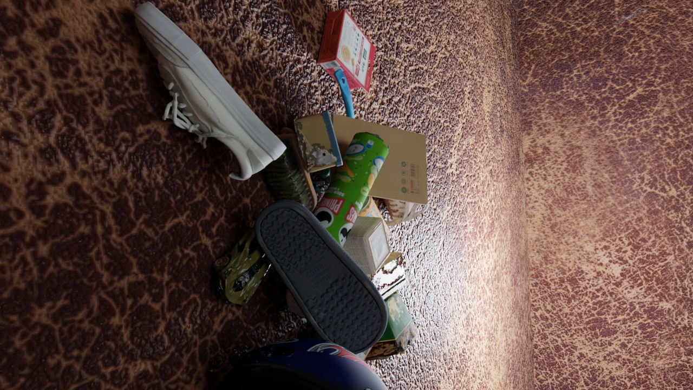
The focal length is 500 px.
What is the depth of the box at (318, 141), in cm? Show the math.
Edges: (310, 115), (325, 169)
Real size across the line of sight ≈ 9.0 cm
Size in the image = √((325 - 310)² + (169 - 115)²) = 56 px
Distance from the camera = focal length × real size / size in the image = 500 × 9.0 / 56 = 80.4 cm
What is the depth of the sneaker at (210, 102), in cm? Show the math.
Edges: (134, 9), (269, 164)
Real size across the line of sight ≈ 25.6 cm
Size in the image = √((269 - 134)² + (164 - 9)²) = 206 px
Distance from the camera = focal length × real size / size in the image = 500 × 25.6 / 206 = 62.1 cm
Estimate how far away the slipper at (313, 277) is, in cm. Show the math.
Edges: (269, 205), (372, 346)
Real size across the line of sight ≈ 25.9 cm
Size in the image = √((372 - 269)² + (346 - 205)²) = 175 px
Distance from the camera = focal length × real size / size in the image = 500 × 25.9 / 175 = 74.0 cm
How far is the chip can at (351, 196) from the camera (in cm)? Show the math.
Edges: (377, 135), (328, 232)
Real size across the line of sight ≈ 18.3 cm
Size in the image = √((377 - 328)² + (232 - 135)²) = 109 px
Distance from the camera = focal length × real size / size in the image = 500 × 18.3 / 109 = 83.9 cm
